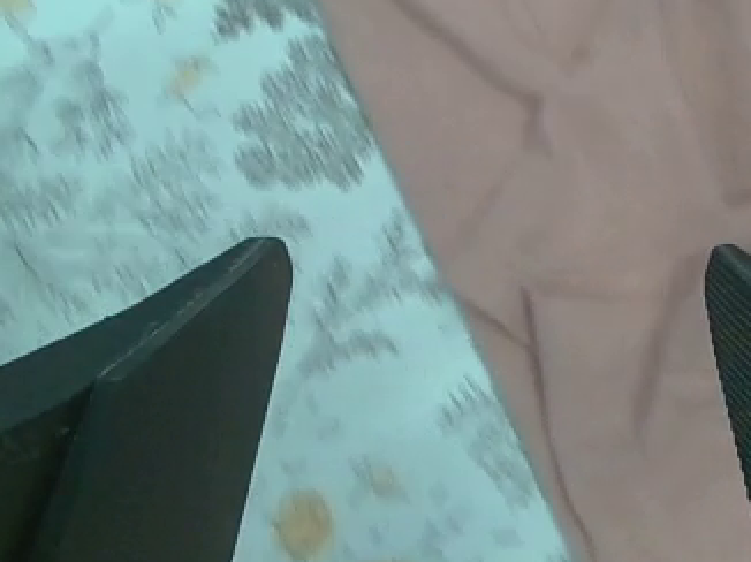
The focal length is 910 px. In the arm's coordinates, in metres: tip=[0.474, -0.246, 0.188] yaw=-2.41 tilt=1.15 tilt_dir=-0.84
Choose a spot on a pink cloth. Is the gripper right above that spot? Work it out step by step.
Pink cloth: at (657, 19)
Where the gripper would land: (490, 337)
Gap right in the picture ≈ 0.062 m
Gap up in the picture ≈ 0.117 m
Picture right, in the arm's axes = (cos(yaw), sin(yaw)) = (cos(-2.41), sin(-2.41)) = (-0.744, -0.668)
Picture up, in the arm's axes = (-sin(yaw), cos(yaw)) = (0.668, -0.744)
Move = gap right * picture right + gap up * picture up = 0.062 * (-0.744, -0.668) + 0.117 * (0.668, -0.744) = (0.032, -0.128) m
New position = tip + move = (0.474, -0.246) + (0.032, -0.128) = (0.506, -0.374) m
Distance to move = sqrt(0.032^2 + (-0.128)^2) = 0.132 m
Lined up (within 0.02 m)? 0.132 >= 0.02, so no
